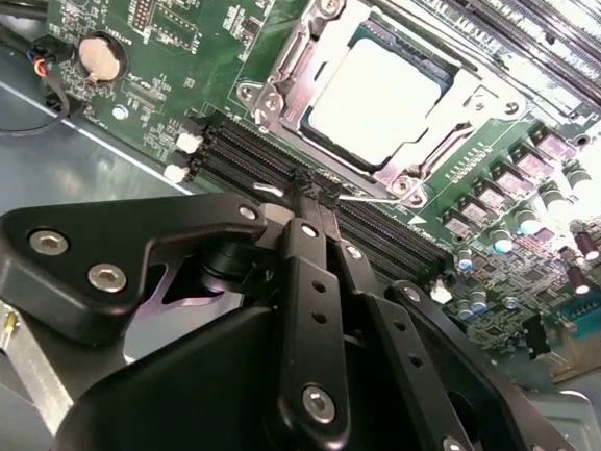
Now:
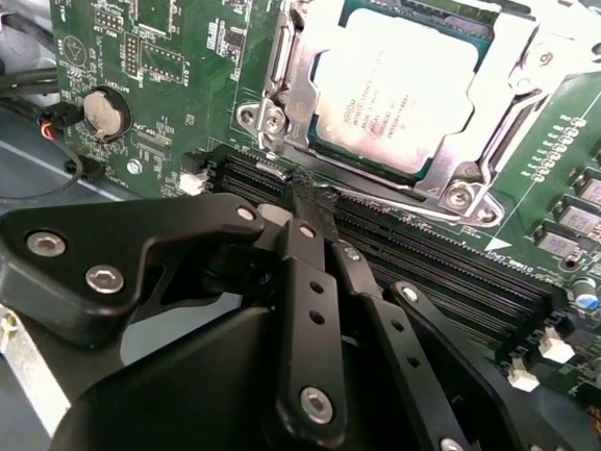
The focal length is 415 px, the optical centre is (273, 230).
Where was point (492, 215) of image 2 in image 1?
[419, 200]
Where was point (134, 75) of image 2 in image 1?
[140, 31]
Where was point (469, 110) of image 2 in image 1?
[424, 129]
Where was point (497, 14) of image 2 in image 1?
[458, 68]
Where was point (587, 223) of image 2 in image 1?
[478, 215]
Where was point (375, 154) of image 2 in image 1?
[349, 146]
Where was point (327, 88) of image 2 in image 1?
[325, 89]
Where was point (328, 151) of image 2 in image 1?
[313, 135]
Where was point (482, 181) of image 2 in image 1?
[419, 177]
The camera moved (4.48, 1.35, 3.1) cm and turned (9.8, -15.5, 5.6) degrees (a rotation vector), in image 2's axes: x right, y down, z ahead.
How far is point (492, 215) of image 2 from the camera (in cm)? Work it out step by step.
Match in image 1: (419, 200)
Lens distortion: small
Without the rotation = (419, 200) rotated by (-9.8, 15.5, -5.6) degrees = (561, 250)
Parallax in x = 561 - 492 = 69 px
Pixels from centre = 561 - 273 = 288 px
Depth = (focal length · move right - pixels from centre · move ahead) / parallax = (415 · 4.48 - 288 · 3.1) / 69 = (1859.2 - 892.8) / 69 = 966.4 / 69 = 14.0 cm
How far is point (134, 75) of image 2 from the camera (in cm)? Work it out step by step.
Match in image 1: (140, 31)
Lens distortion: small
Without the rotation = (140, 31) rotated by (-9.8, 15.5, -5.6) degrees = (248, 127)
Parallax in x = 248 - 134 = 114 px
Pixels from centre = 248 - 273 = -25 px
Depth = (focal length · move right - pixels from centre · move ahead) / parallax = (415 · 4.48 - (-25) · 3.1) / 114 = (1859.2 - (-77.5)) / 114 = 1936.7 / 114 = 17.0 cm
